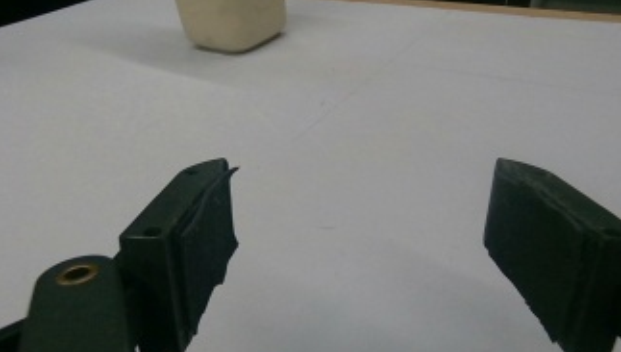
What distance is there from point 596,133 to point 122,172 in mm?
269

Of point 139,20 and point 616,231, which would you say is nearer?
point 616,231

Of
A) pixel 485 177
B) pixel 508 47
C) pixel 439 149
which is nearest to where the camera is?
pixel 485 177

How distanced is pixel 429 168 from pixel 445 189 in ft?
0.058

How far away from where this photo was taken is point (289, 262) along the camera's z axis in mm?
178

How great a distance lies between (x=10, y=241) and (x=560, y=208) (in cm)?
23.4

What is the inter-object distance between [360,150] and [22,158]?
0.213 m

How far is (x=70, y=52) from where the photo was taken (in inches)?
16.80

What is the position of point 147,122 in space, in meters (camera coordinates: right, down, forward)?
(-0.112, -0.037, 0.291)

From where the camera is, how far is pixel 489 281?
0.160 metres

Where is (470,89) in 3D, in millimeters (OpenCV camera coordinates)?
(109, -59, 281)

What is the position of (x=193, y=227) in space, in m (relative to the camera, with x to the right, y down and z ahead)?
(-0.022, 0.010, 0.080)

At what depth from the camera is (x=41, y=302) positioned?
0.064 m

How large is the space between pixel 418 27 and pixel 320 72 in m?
0.126

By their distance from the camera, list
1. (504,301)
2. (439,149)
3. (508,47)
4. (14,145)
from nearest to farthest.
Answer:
(504,301), (439,149), (14,145), (508,47)

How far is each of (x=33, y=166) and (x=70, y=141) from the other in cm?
2.9

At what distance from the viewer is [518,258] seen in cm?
8.9

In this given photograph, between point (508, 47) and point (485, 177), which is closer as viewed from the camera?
point (485, 177)

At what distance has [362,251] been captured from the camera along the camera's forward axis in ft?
0.587

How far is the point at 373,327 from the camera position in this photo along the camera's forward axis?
0.492 feet

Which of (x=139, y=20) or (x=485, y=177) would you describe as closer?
(x=485, y=177)

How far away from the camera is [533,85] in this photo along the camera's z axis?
27.6cm

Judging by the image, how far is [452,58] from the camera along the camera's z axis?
324mm
